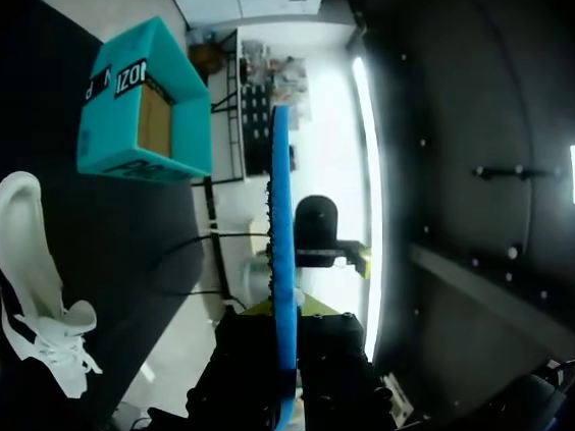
### how far away is the surface at (373, 64) from the camera in this shot
(Unit: feet) Answer in JSON.
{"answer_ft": 8.2}

### how far away is the teal shoebox near (145, 104) from the camera in this shot
(Unit: feet) Answer in JSON.
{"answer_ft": 1.4}

### how far away is the insole near (283, 257) from the camera in this shot
(Unit: feet) Answer in JSON.
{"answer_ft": 0.2}

### how far away is the surface at (426, 357) from the camera in this shot
(Unit: feet) Answer in JSON.
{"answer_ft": 7.9}

### how far away is the surface at (463, 255) from the camera in this shot
(Unit: feet) Answer in JSON.
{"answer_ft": 6.1}

### how far away is the surface at (428, 125) from the camera in this shot
(Unit: feet) Answer in JSON.
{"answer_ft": 7.6}

### distance from camera to the surface at (275, 77)? (Unit: feet) Answer in JSON.
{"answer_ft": 9.2}

